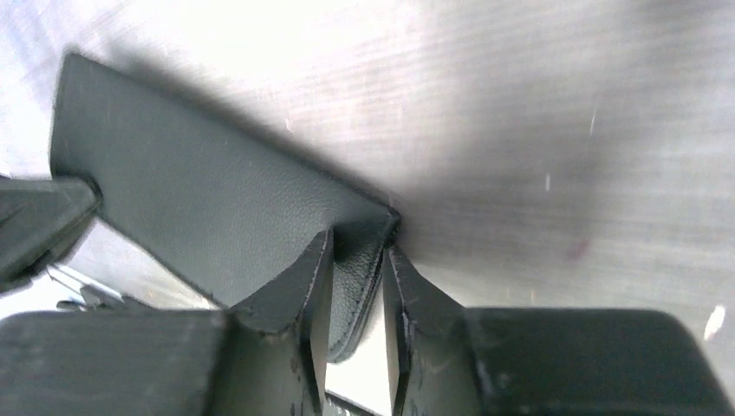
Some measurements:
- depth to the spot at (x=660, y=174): 9.0 cm
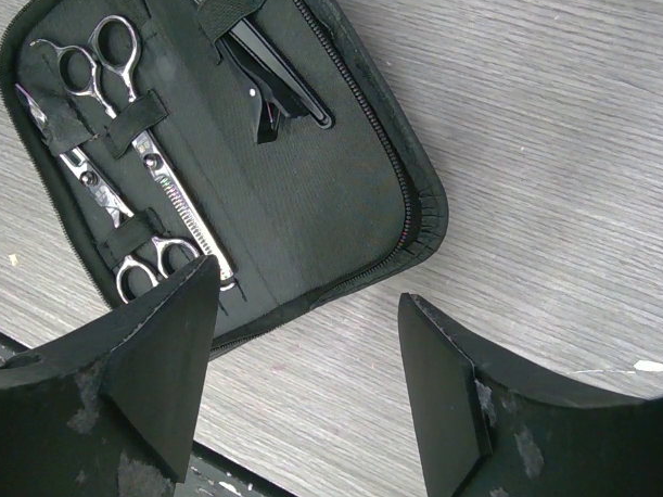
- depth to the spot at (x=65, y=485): 6.3 cm
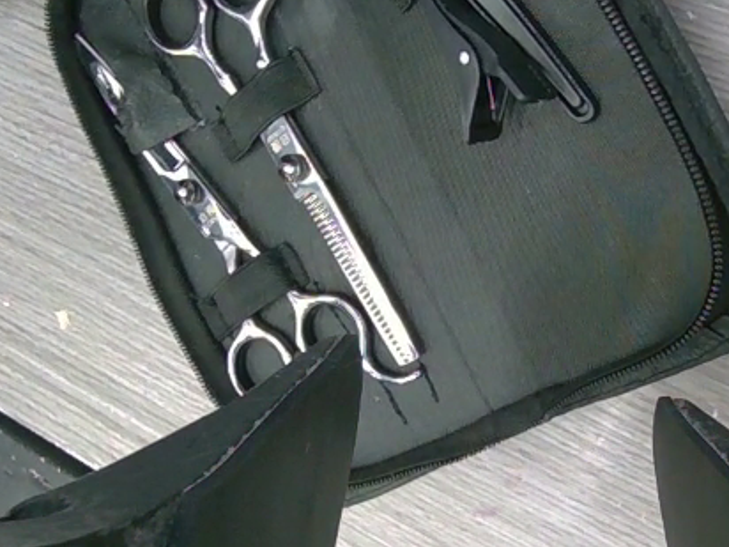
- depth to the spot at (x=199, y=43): 26.6 cm
